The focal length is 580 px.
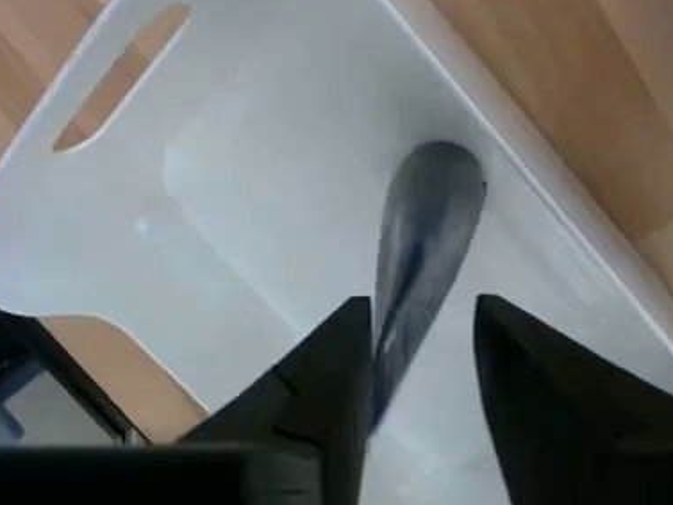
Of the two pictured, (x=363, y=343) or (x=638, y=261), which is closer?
(x=363, y=343)

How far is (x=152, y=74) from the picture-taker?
0.700ft

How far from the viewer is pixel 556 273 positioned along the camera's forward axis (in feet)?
0.642

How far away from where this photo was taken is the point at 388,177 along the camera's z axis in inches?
7.89

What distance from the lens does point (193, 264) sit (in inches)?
9.47

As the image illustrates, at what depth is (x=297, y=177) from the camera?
21.2 cm

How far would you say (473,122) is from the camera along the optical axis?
0.600 feet

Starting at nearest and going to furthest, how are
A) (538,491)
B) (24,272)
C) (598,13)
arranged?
1. (538,491)
2. (598,13)
3. (24,272)

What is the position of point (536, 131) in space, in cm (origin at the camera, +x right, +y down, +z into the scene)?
(6.4, -3.9, 18.0)

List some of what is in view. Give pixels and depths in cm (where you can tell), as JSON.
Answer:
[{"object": "dark grey tube", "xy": [423, 241]}, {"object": "white tray", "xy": [240, 179], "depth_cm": 22.0}]

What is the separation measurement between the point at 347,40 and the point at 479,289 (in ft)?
0.321

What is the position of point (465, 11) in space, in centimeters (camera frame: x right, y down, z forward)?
(3.9, -7.3, 17.1)

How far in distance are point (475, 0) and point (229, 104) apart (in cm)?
9.1

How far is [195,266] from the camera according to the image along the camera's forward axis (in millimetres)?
241

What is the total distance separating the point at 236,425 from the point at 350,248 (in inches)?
6.18

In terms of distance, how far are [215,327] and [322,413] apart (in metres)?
0.176

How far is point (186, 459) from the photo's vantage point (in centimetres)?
3.6

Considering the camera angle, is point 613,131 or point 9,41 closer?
point 613,131
